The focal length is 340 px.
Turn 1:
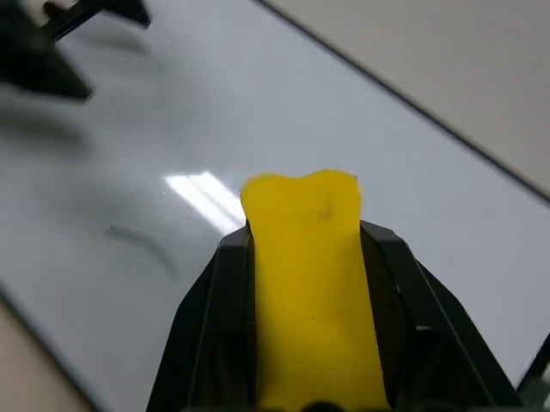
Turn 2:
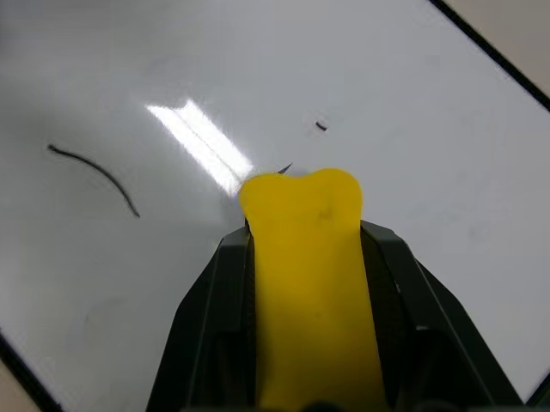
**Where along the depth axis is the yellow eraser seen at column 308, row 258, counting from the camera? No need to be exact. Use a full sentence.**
The distance between the lens and the yellow eraser seen at column 308, row 258 is 86 millimetres.

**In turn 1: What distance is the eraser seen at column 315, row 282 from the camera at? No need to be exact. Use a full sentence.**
From where the picture was taken, the eraser seen at column 315, row 282 is about 85 millimetres away.

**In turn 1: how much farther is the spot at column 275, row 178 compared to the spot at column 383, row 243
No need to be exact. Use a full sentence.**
The distance from the camera to the spot at column 275, row 178 exceeds that to the spot at column 383, row 243 by 21 millimetres.

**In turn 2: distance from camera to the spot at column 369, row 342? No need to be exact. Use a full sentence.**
The scene depth at the spot at column 369, row 342 is 76 millimetres.

